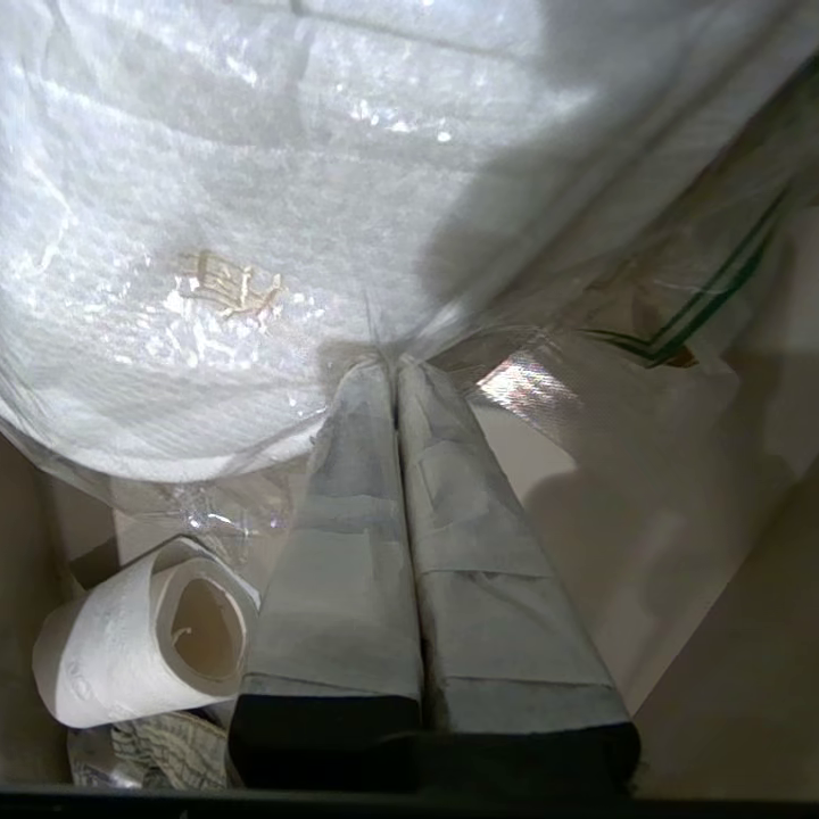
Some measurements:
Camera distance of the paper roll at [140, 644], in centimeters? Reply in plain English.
The paper roll at [140, 644] is at a depth of 29.3 cm.

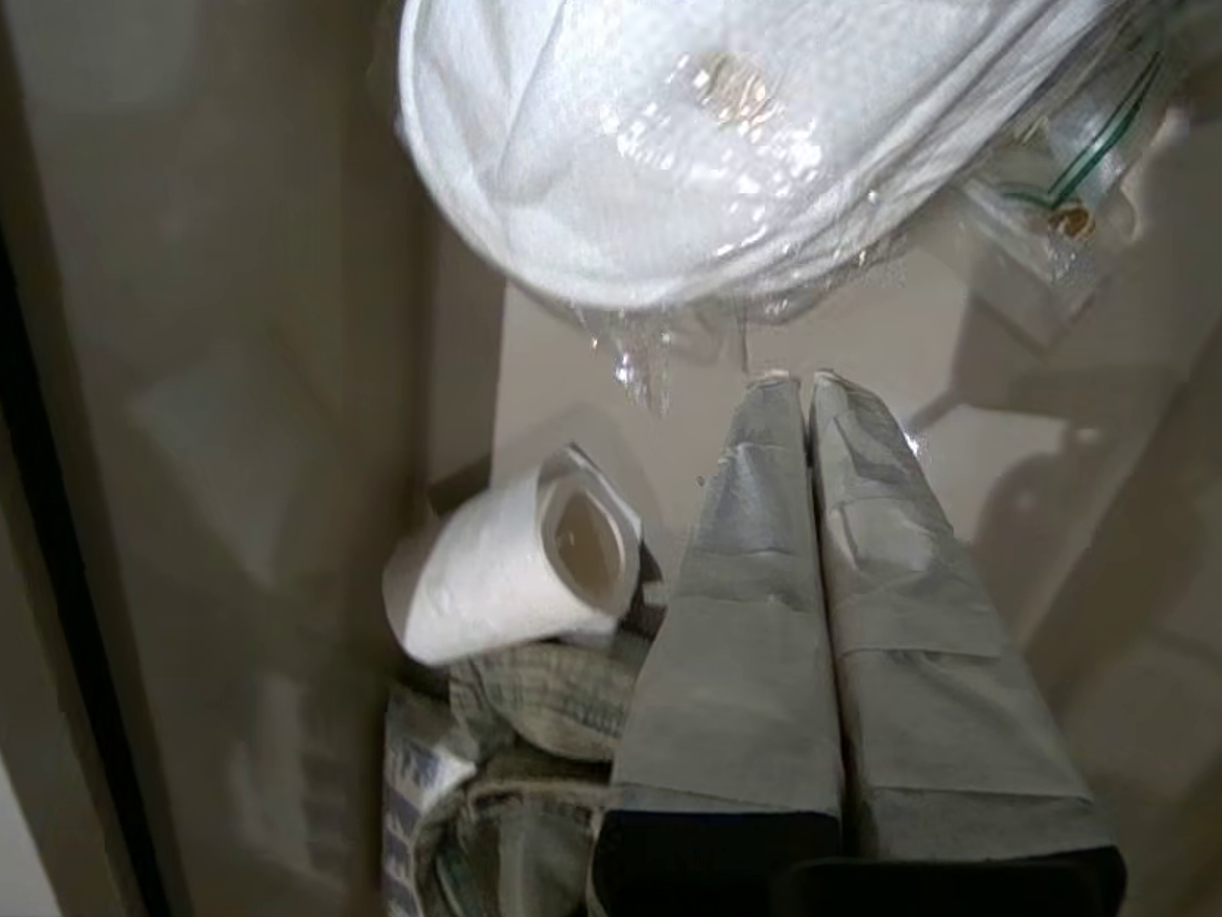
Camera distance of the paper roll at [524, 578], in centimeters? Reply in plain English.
The paper roll at [524, 578] is at a depth of 36.9 cm.

